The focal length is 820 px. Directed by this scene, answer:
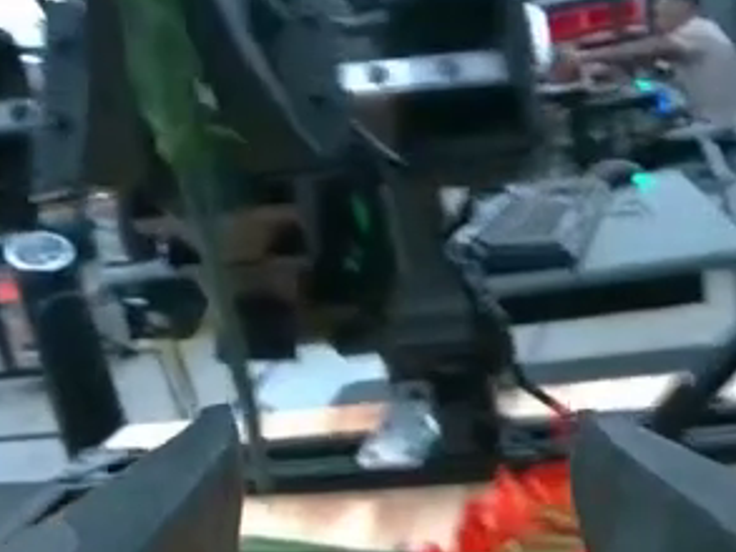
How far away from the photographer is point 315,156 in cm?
20.6

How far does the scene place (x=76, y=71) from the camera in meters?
0.200

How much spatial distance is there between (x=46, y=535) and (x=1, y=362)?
4845 mm

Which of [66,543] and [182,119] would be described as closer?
[66,543]

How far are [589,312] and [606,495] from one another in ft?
2.834

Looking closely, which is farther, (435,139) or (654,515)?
(435,139)

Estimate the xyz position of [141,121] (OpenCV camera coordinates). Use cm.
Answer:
(-5.3, -3.6, 18.9)

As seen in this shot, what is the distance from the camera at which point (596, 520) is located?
0.319 feet

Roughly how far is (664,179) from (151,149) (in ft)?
4.273

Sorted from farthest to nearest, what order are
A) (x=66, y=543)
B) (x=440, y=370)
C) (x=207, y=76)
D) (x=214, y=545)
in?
(x=440, y=370) > (x=207, y=76) > (x=214, y=545) > (x=66, y=543)

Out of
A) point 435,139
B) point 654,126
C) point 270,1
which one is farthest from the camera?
point 654,126

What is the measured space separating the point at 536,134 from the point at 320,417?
0.604 m

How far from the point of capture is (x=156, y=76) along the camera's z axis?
177mm

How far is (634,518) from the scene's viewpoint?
0.088 metres

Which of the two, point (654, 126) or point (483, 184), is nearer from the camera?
point (483, 184)

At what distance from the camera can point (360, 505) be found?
618mm

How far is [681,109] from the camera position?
385.4 centimetres

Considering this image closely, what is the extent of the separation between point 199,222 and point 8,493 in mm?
3139

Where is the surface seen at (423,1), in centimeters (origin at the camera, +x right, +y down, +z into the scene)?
(1.6, -7.9, 23.8)

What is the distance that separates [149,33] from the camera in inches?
6.70

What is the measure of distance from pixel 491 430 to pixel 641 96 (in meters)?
3.401

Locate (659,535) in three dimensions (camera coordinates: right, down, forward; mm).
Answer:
(29, 26, 82)

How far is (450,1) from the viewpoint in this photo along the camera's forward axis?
23.9cm
